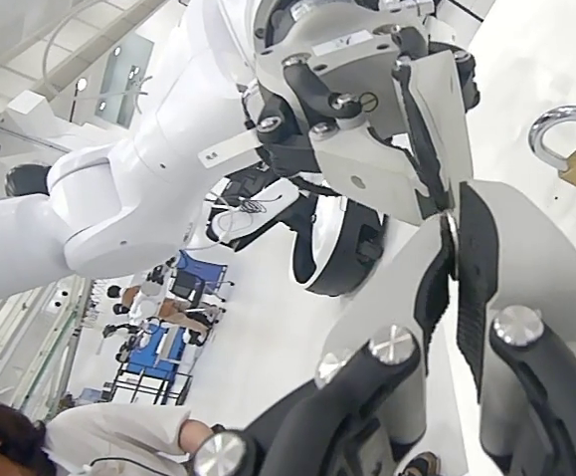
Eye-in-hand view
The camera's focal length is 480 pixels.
> Using depth, how far is the point at <511, 157> from the point at <561, 114>? I need it in m. Round it. Digits only.
0.14
> Please compare the point at <312, 433> and the point at <380, 180> and say which is nearer to the camera.
point at <312, 433>
> How far off is the point at <511, 157> from whoever took this picture? I need it in m. Round it. Digits only.
0.33
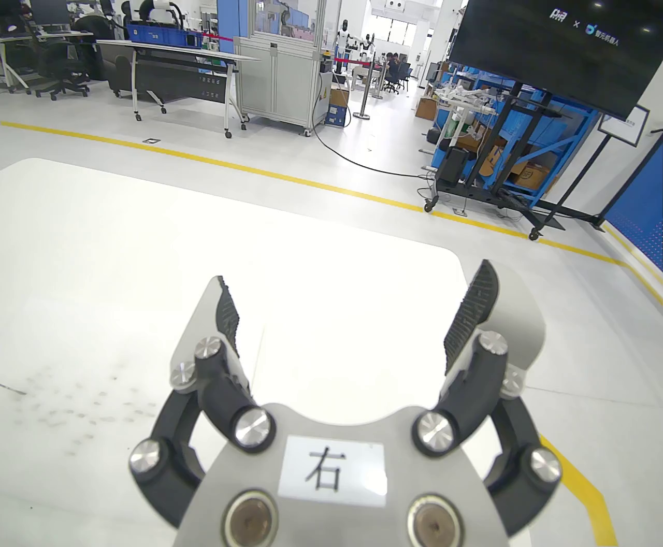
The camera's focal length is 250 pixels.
> Using depth, how far is the point at <185, 60> from the point at <258, 243>? I need it in m. Round it. Digits only.
3.47
> Please compare the point at <209, 274> and the point at <544, 234> and say which is nearer to the camera.
point at <209, 274>
> How far off is the point at <349, 183> from whoever took this picture? I need it in m. Round it. Digits only.
2.39
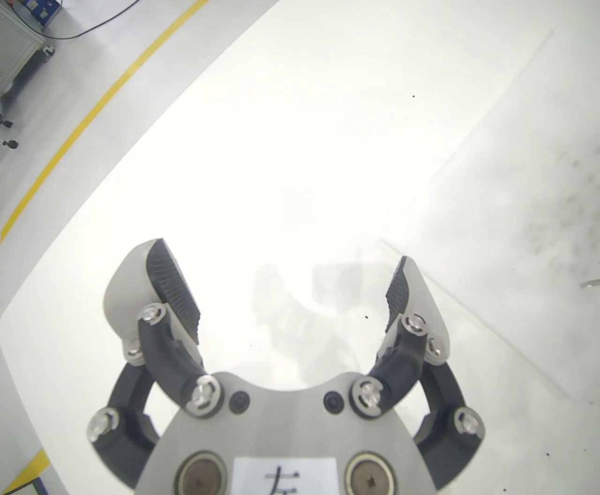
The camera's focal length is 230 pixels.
> Using depth, how far is the point at <311, 296> from the point at <212, 20>? I need it in m. Round it. Digits only.
1.96
> Please compare the point at <120, 399> and the point at <493, 442> and say which is nearer to the camera.
point at <120, 399>
> How far off is the point at <212, 20> from whoever took this picture? I need it in m. Round it. Digits only.
1.34
